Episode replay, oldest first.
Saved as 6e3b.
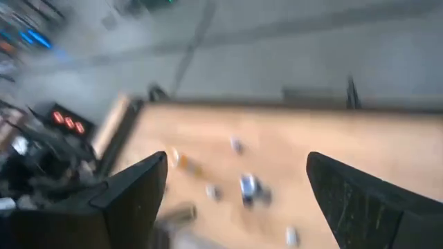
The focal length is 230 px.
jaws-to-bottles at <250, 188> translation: Right by 5.2 cm, then down by 24.4 cm, then forward by 30.9 cm
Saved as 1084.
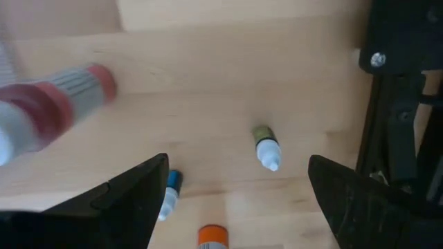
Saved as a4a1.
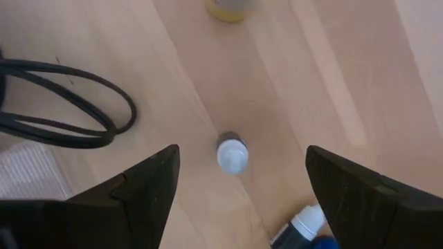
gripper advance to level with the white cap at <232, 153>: 1.5 cm
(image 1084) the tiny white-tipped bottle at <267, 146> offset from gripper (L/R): Right by 2.2 cm
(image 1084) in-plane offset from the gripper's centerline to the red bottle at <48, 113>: Left by 9.8 cm, then up by 2.1 cm
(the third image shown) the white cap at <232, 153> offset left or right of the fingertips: Left by 0.4 cm
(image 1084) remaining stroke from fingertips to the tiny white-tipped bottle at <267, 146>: 5.0 cm
